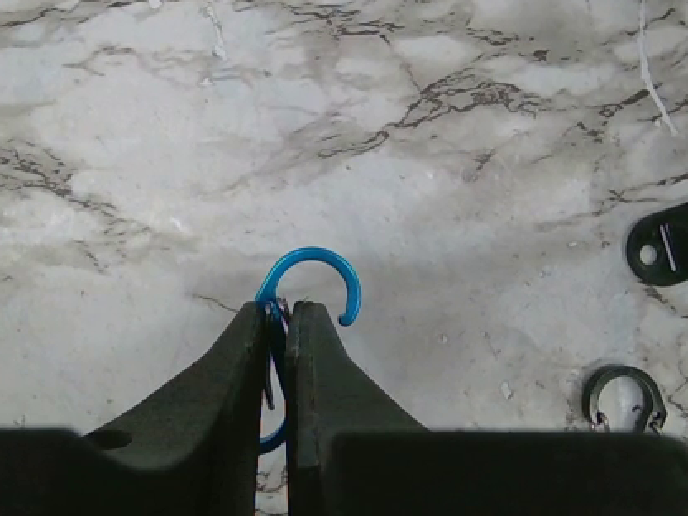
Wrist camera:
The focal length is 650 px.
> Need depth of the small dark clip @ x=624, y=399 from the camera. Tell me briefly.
Maybe 19.5 cm.
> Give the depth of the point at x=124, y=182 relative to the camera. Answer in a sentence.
It's 18.0 cm away.
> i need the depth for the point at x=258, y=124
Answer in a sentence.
It's 18.4 cm away.
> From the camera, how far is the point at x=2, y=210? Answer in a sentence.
That's 17.7 cm.
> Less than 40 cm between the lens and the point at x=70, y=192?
yep
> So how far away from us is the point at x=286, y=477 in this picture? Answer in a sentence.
Its depth is about 4.2 cm.
